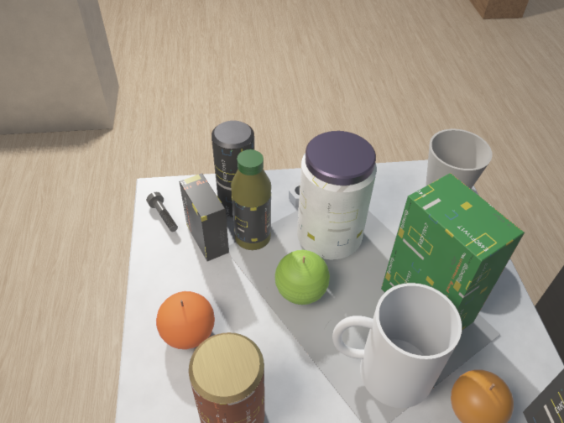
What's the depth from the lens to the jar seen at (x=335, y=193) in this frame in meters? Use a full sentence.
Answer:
The jar seen at (x=335, y=193) has a depth from the camera of 0.590 meters.
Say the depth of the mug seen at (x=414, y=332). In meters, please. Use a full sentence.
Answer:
From the lens, the mug seen at (x=414, y=332) is about 0.588 meters away.
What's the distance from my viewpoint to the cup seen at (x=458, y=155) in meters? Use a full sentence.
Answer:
The cup seen at (x=458, y=155) has a depth from the camera of 0.771 meters.
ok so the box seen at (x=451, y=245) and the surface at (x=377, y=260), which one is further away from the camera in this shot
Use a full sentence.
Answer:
For the box seen at (x=451, y=245) versus the surface at (x=377, y=260), the deeper object is the surface at (x=377, y=260).
